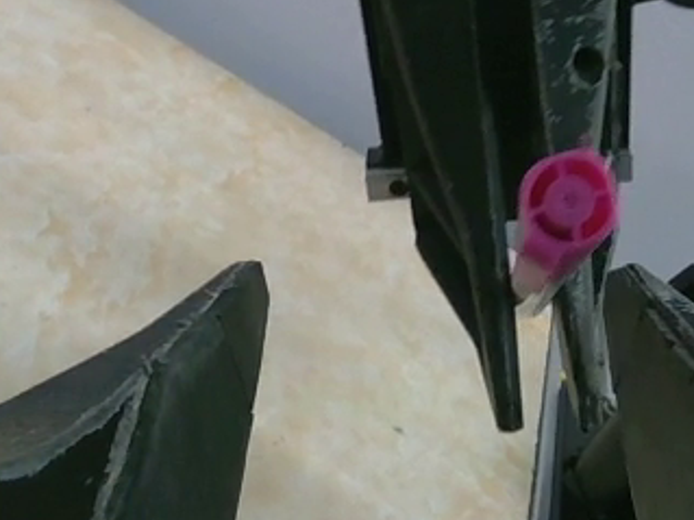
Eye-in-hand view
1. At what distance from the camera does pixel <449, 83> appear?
196 mm.
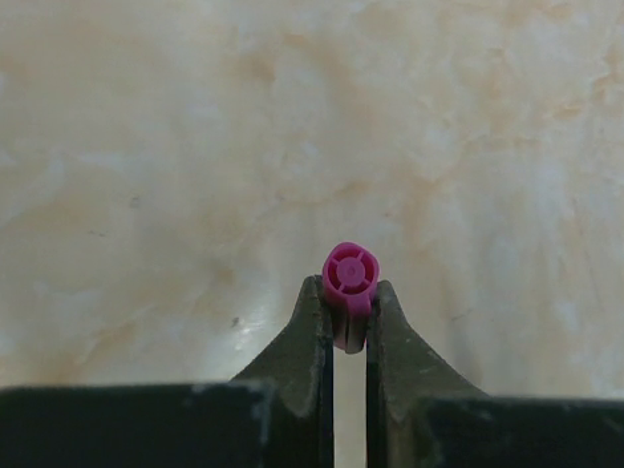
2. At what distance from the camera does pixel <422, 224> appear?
219 mm.
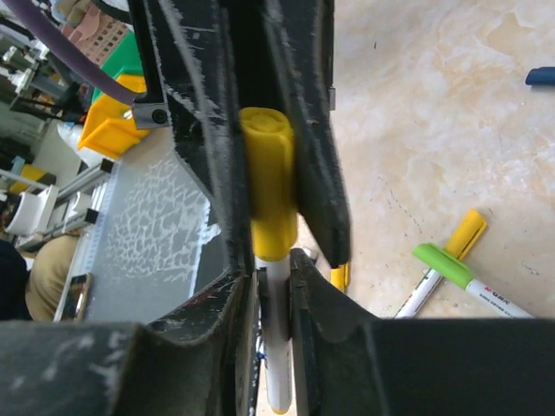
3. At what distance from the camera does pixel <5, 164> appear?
3888 mm.
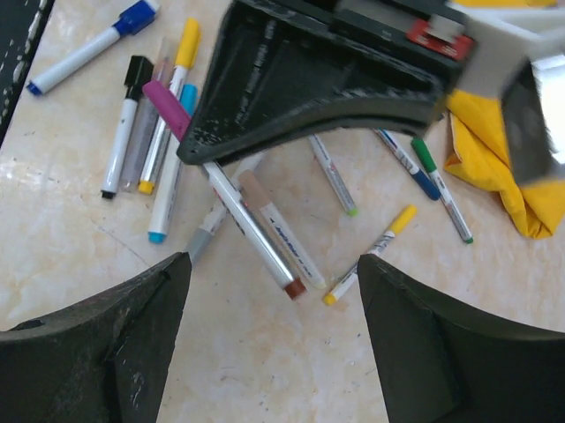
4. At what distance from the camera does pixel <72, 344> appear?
66 mm.
